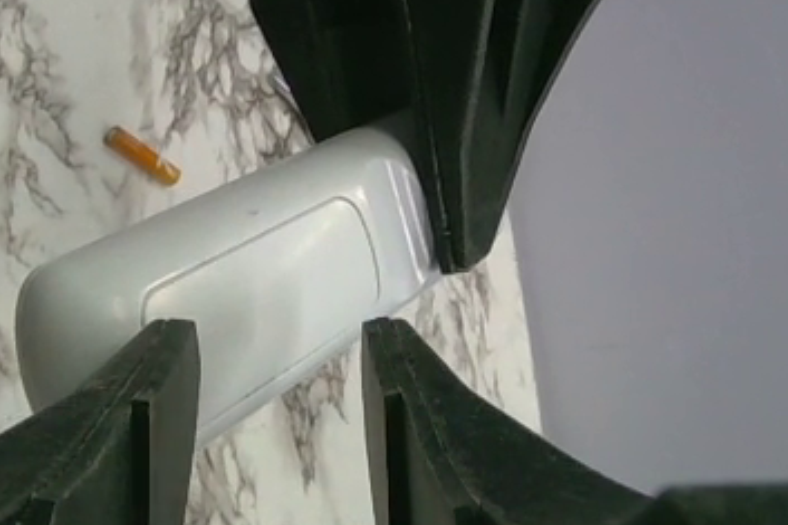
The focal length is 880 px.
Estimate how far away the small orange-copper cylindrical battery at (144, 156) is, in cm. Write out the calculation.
Actual span ≈ 4.3 cm
Edges: (108, 132), (178, 179)
Span in pixels = √((178 − 108)² + (179 − 132)²) = 84 px
Depth = focal length × actual span / span in pixels = 880 × 4.3 / 84 = 45.0 cm
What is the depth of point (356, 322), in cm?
19.0
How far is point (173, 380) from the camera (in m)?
0.120
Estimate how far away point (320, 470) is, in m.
0.494
